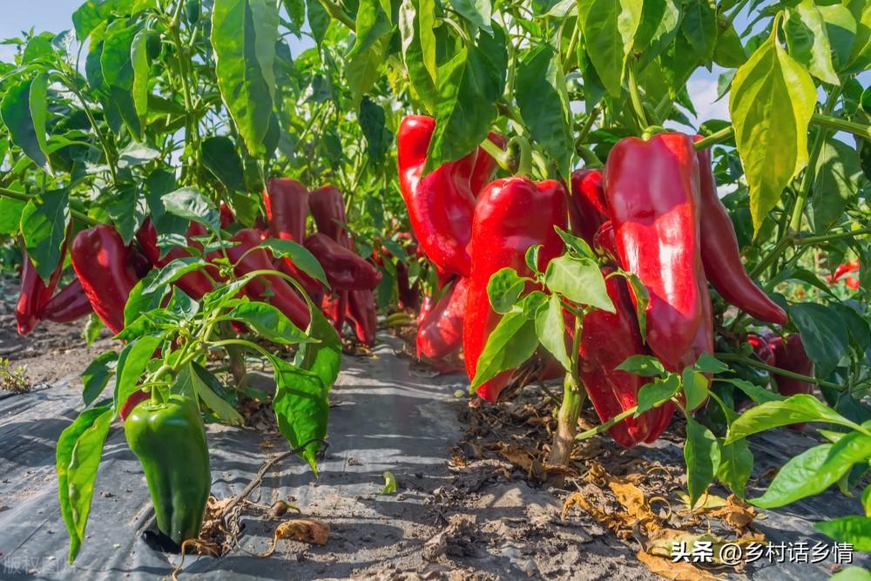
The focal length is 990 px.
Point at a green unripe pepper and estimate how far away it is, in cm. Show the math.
Location: (172, 462)
Edge pixels: (160, 404), (186, 538)
Size in the image = sqrt((186 - 160)^2 + (538 - 404)^2) = 136 px
Real size ≈ 9.4 cm
Distance from the camera = focal length * real size / size in the image = 990 * 9.4 / 136 = 68.4 cm
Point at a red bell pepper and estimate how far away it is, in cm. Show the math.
Location: (660, 234)
Edge pixels: (646, 142), (678, 367)
Size in the image = sqrt((678 - 646)^2 + (367 - 142)^2) = 227 px
Real size ≈ 16.2 cm
Distance from the camera = focal length * real size / size in the image = 990 * 16.2 / 227 = 70.7 cm
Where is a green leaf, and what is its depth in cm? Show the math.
Location: (771, 122)
Edge pixels: (757, 230), (776, 28)
Size in the image = sqrt((776 - 757)^2 + (230 - 28)^2) = 203 px
Real size ≈ 12.6 cm
Distance from the camera = focal length * real size / size in the image = 990 * 12.6 / 203 = 61.4 cm
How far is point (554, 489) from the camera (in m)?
0.878
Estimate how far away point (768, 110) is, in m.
0.617
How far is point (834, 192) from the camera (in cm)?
91.1
